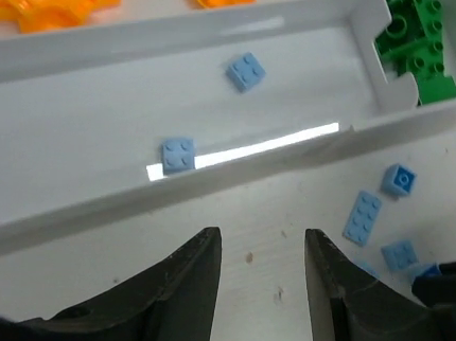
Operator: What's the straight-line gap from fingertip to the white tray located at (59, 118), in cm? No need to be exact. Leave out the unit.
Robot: 13
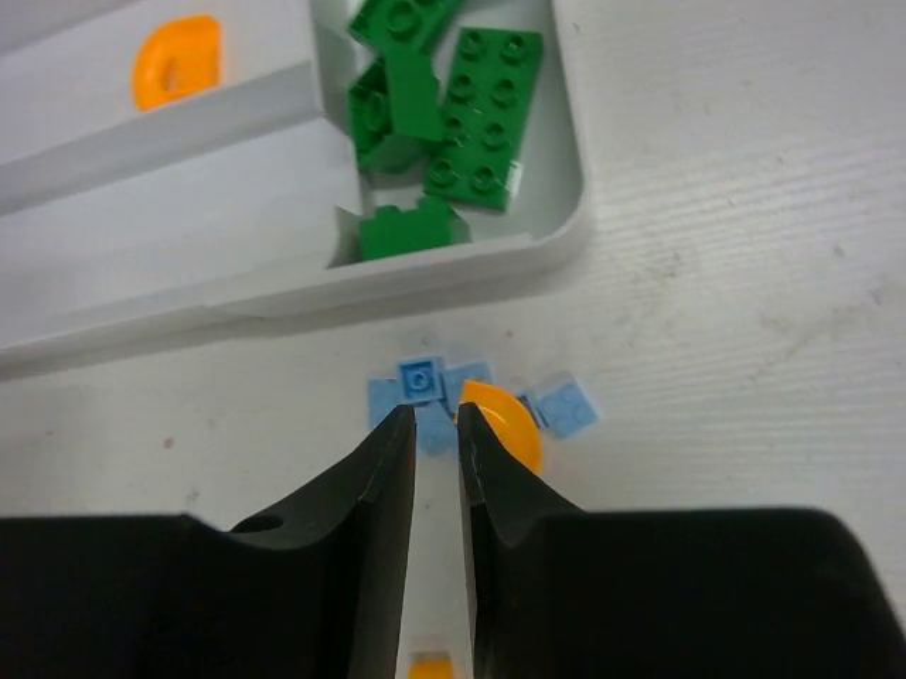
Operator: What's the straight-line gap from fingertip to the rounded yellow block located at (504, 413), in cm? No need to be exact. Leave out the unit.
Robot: 5
